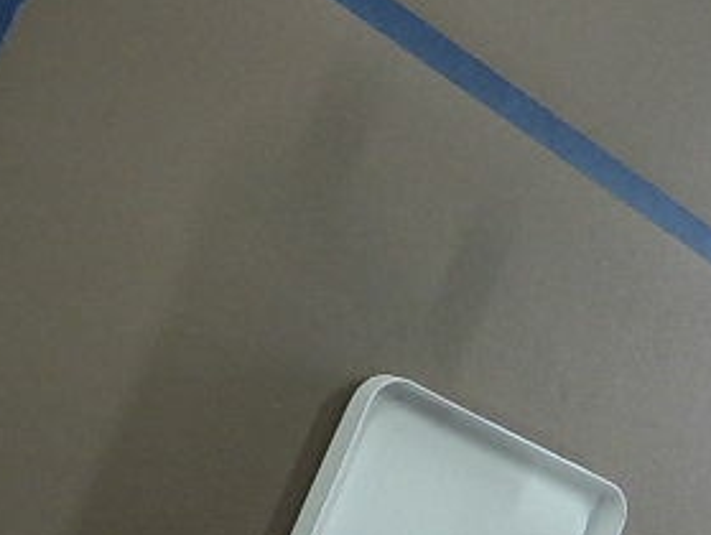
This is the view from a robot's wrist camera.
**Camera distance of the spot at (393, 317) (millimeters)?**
Roughly 336 millimeters from the viewpoint.

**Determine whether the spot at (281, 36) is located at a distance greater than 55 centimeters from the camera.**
Nope

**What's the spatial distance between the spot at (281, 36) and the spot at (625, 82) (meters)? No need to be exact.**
I get 0.12 meters.

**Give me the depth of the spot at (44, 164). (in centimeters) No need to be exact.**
I'd estimate 28 centimeters.

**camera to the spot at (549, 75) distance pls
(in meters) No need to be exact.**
Its depth is about 0.36 meters.

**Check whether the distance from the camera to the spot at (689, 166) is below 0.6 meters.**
Yep

